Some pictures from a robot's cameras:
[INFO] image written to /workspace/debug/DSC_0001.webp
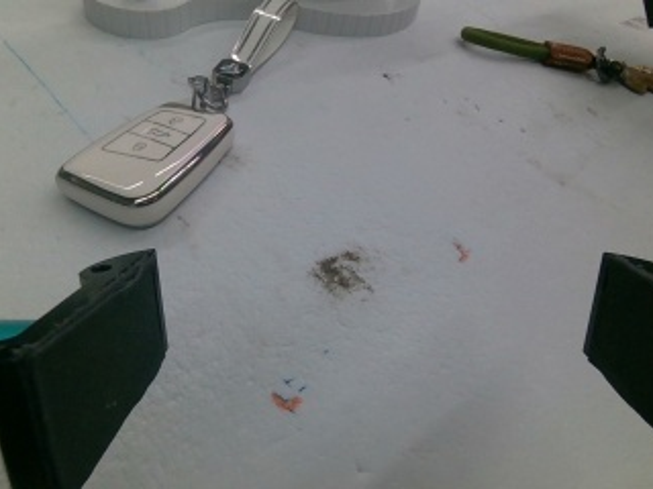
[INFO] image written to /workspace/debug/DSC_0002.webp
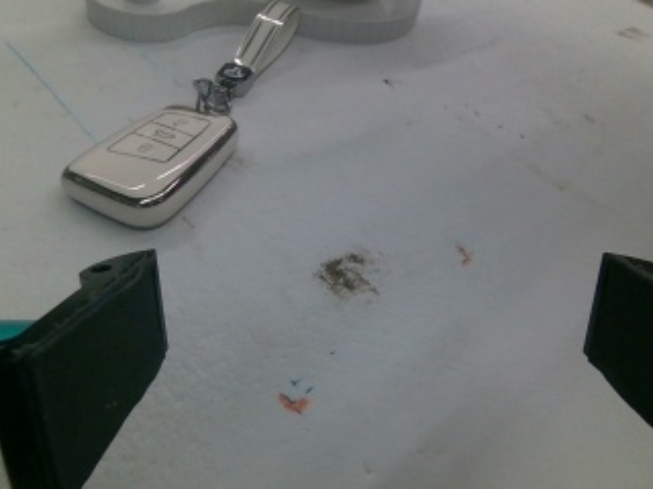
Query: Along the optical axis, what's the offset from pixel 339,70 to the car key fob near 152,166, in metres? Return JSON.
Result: {"answer_m": -0.110}
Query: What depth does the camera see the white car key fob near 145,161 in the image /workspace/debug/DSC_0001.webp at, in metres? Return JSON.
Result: {"answer_m": 0.167}
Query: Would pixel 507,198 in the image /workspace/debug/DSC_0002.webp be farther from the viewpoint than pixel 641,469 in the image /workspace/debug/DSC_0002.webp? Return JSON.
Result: {"answer": true}
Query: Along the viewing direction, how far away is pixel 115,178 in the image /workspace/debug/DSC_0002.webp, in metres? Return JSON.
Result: {"answer_m": 0.160}
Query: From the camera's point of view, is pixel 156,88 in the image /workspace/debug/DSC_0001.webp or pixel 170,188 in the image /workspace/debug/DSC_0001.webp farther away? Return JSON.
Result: {"answer": "pixel 156,88 in the image /workspace/debug/DSC_0001.webp"}
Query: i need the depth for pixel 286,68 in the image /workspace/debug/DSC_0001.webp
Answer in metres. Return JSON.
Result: {"answer_m": 0.260}
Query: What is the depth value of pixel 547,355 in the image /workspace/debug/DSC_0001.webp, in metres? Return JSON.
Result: {"answer_m": 0.166}
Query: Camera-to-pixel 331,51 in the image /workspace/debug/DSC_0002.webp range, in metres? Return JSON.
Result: {"answer_m": 0.290}
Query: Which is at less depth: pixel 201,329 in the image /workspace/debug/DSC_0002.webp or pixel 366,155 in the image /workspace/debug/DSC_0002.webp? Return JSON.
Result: {"answer": "pixel 201,329 in the image /workspace/debug/DSC_0002.webp"}
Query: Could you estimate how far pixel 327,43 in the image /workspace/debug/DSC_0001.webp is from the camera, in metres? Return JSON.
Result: {"answer_m": 0.288}
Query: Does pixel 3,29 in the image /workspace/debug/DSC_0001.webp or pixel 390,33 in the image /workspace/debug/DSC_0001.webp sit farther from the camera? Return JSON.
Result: {"answer": "pixel 390,33 in the image /workspace/debug/DSC_0001.webp"}
